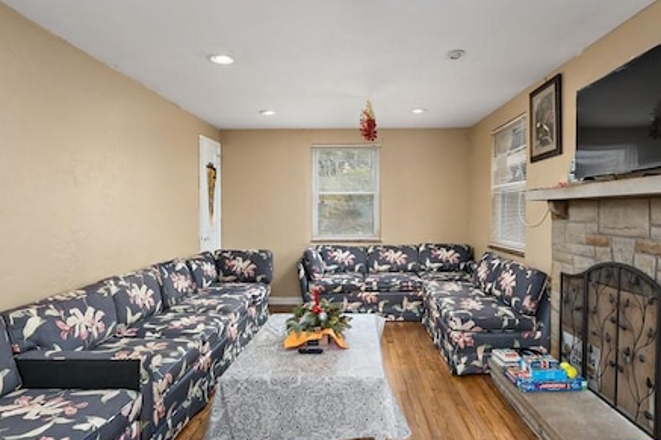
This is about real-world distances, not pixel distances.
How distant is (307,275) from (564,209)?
3168 mm

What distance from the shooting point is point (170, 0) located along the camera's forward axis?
7.36ft

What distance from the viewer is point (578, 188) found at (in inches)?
99.5

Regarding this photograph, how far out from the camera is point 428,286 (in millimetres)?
4636

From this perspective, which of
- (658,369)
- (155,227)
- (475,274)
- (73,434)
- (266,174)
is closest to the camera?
(73,434)

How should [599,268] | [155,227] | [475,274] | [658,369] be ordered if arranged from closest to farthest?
[658,369] → [599,268] → [155,227] → [475,274]

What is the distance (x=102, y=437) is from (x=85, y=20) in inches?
88.4

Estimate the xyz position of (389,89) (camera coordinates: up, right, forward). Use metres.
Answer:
(1.21, 0.55, 3.87)

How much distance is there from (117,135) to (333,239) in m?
3.18

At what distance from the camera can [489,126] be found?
4.97m

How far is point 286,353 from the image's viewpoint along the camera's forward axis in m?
2.51

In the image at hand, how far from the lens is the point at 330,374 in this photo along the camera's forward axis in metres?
2.18

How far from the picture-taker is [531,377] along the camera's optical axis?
2620 mm

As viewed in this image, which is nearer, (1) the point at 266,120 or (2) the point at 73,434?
(2) the point at 73,434

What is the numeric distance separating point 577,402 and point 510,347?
906 mm

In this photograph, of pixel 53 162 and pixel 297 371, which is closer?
pixel 297 371

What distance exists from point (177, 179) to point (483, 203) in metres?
3.62

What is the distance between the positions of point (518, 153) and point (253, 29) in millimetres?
2970

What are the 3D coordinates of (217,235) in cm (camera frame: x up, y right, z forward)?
(-20, -153, 577)

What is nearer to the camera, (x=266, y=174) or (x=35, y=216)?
(x=35, y=216)

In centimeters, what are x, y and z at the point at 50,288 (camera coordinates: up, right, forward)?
(-43, -176, 271)

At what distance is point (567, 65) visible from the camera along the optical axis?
10.2 ft

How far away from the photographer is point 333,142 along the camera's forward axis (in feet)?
18.9
